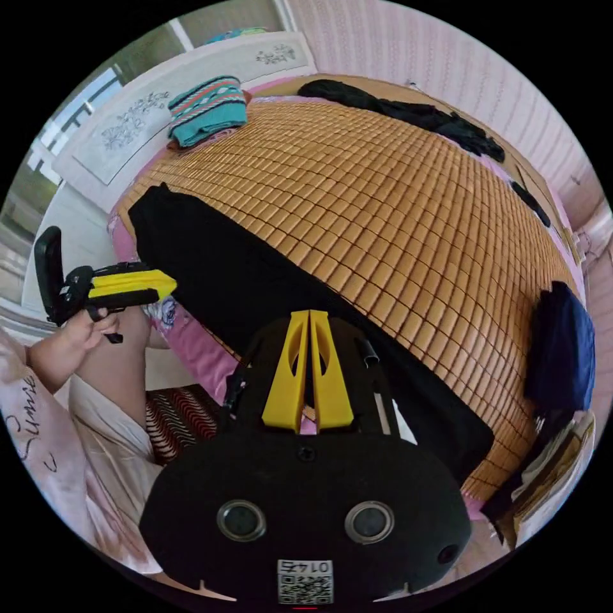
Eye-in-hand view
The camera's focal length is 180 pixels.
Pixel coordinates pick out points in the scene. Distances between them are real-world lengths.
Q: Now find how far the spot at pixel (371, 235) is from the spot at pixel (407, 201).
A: About 11.6cm
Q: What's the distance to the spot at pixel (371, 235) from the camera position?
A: About 24.0cm
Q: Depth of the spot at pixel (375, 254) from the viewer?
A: About 23.2cm
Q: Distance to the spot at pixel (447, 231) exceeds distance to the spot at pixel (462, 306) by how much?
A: About 3.0cm
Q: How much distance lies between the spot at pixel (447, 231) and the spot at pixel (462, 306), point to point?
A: About 13.1cm
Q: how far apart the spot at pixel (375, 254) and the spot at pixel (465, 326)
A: About 16.5cm
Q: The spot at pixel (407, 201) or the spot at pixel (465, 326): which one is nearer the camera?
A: The spot at pixel (465, 326)
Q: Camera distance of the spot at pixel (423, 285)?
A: About 21.2cm
